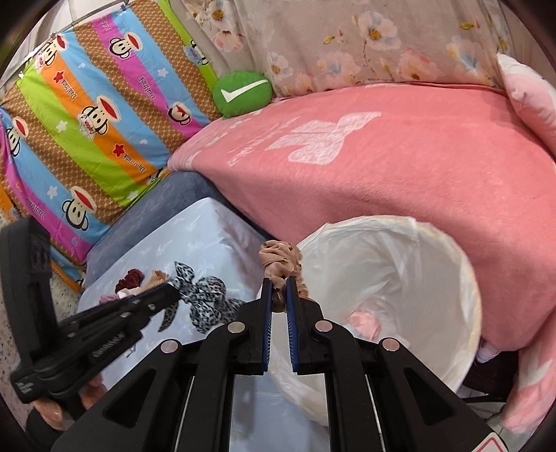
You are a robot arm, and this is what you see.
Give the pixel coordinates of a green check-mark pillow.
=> (x=242, y=94)
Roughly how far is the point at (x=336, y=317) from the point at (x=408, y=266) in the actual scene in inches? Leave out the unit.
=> 7.1
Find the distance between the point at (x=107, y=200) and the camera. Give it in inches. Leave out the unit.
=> 32.1
